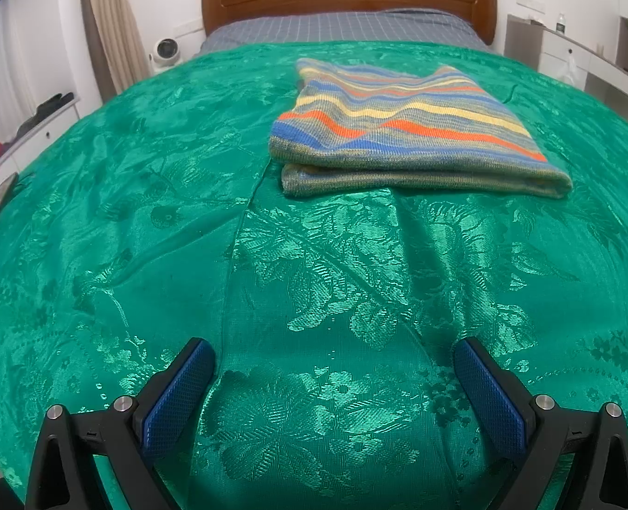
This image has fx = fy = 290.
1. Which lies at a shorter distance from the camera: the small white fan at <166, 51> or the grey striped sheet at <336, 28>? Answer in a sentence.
Between the small white fan at <166, 51> and the grey striped sheet at <336, 28>, the one that comes first in depth is the grey striped sheet.
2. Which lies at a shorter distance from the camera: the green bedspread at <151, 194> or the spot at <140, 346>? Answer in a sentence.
Between the green bedspread at <151, 194> and the spot at <140, 346>, the one that comes first in depth is the spot at <140, 346>.
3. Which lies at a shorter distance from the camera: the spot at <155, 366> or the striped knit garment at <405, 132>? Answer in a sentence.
Between the spot at <155, 366> and the striped knit garment at <405, 132>, the one that comes first in depth is the spot at <155, 366>.
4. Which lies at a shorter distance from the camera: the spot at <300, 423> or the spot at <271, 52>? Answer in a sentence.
Between the spot at <300, 423> and the spot at <271, 52>, the one that comes first in depth is the spot at <300, 423>.
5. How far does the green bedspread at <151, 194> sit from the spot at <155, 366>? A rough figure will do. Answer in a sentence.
From the spot at <155, 366> to the green bedspread at <151, 194> it is 119 mm.
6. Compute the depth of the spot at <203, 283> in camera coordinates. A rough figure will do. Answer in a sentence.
Looking through the camera, the spot at <203, 283> is about 112 mm away.
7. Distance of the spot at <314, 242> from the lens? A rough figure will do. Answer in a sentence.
As far as I can tell, the spot at <314, 242> is 120 mm from the camera.
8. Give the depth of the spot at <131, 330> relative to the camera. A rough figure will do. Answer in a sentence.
The estimated depth of the spot at <131, 330> from the camera is 100 mm.
